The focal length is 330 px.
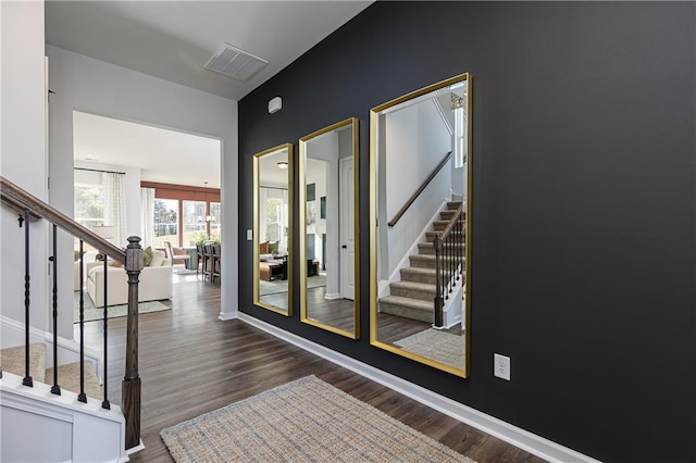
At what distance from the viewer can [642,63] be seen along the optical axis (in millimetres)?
1336

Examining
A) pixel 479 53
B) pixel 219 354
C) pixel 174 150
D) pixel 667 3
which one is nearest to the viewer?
pixel 667 3

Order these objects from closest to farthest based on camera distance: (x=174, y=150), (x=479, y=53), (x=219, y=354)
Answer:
(x=479, y=53) → (x=219, y=354) → (x=174, y=150)

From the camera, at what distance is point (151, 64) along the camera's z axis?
3.28 meters

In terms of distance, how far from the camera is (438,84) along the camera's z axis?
2004mm

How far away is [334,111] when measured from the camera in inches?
110

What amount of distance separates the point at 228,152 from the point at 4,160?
247 centimetres

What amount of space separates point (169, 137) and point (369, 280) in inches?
194

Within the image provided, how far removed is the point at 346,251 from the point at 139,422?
1.73 meters

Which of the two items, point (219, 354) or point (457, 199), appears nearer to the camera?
point (457, 199)

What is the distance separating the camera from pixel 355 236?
259cm

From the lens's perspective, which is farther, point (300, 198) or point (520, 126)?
point (300, 198)

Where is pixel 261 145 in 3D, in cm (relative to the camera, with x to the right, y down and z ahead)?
(-99, -99, 378)

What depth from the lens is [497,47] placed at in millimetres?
1755

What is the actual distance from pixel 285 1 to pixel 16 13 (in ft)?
5.15

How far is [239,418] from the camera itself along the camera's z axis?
6.22ft

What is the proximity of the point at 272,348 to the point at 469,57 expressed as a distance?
2780 millimetres

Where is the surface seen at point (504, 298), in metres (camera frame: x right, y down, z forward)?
(0.82, 0.35, 1.73)

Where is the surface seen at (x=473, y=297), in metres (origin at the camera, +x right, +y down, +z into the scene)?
(0.71, 0.37, 1.86)

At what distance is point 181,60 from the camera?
318cm

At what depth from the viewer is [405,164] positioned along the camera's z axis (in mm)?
2389

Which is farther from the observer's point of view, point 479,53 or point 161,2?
point 161,2

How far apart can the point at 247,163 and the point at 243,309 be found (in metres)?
1.80
